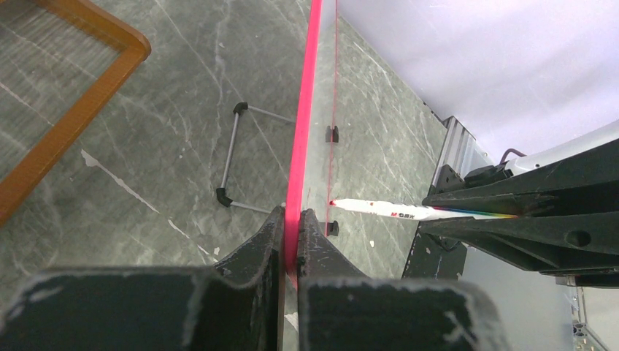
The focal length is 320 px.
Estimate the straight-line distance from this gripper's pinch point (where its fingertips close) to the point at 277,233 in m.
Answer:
0.041

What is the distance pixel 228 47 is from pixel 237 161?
7.70 inches

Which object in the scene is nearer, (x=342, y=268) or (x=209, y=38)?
(x=342, y=268)

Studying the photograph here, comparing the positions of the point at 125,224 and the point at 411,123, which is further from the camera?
the point at 411,123

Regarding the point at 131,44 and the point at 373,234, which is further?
the point at 373,234

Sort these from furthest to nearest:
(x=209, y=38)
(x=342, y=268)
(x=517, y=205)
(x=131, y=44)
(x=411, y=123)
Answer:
1. (x=411, y=123)
2. (x=209, y=38)
3. (x=131, y=44)
4. (x=517, y=205)
5. (x=342, y=268)

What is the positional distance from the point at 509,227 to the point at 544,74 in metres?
0.667

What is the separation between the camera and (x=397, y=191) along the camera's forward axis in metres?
0.578

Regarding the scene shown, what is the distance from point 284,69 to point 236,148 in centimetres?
19.1

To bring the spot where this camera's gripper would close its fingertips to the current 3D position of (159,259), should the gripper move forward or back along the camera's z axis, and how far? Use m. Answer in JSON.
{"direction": "forward", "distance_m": 0.177}

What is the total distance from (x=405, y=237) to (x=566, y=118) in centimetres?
49.6

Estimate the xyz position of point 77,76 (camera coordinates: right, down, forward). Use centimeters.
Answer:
(-26.0, -11.4, 35.0)

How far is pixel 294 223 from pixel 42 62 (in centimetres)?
38.3

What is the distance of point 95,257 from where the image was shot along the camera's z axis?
0.297m

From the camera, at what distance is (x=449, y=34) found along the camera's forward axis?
2.271ft

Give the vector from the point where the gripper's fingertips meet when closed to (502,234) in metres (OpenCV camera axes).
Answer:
(0.122, 0.016, 0.037)

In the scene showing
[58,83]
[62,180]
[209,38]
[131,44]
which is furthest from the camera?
[209,38]

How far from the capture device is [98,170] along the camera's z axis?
1.072ft

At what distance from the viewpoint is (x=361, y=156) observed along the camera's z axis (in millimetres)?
561

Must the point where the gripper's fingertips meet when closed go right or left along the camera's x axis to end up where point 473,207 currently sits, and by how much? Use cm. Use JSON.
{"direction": "right", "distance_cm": 11.0}

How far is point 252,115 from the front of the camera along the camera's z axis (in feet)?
1.518

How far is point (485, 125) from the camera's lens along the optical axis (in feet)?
2.604

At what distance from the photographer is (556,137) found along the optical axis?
0.732 m

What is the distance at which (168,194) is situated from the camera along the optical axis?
0.356 m

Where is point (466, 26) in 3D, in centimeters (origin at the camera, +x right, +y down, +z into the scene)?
(33.6, -32.2, 66.6)

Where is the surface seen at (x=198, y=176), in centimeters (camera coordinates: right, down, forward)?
(-13.4, -0.1, 38.2)

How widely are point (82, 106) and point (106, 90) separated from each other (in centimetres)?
3.1
